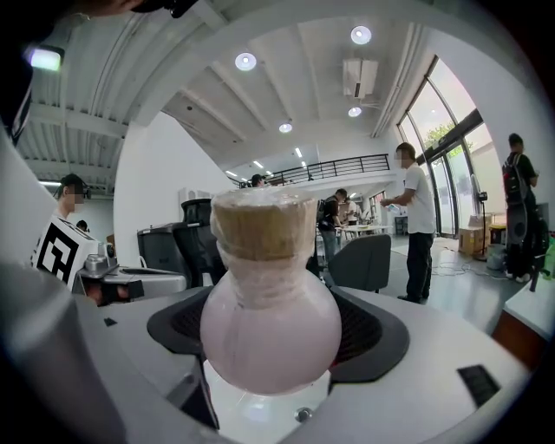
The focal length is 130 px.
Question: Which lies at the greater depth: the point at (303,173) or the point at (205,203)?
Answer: point at (303,173)

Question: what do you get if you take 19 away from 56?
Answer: taking 19 away from 56 leaves 37.

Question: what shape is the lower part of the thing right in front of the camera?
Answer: round, like a bulb

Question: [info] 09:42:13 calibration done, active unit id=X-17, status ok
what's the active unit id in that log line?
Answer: X-17

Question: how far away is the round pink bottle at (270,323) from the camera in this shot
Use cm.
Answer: 5

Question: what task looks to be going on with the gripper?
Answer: holding or picking up a bottle

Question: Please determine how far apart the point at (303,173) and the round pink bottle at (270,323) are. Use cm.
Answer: 595

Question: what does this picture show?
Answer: a fisheye view of a bright, high-ceilinged workspace with a pinkish, round-bottomed bottle up close and several people in the background.

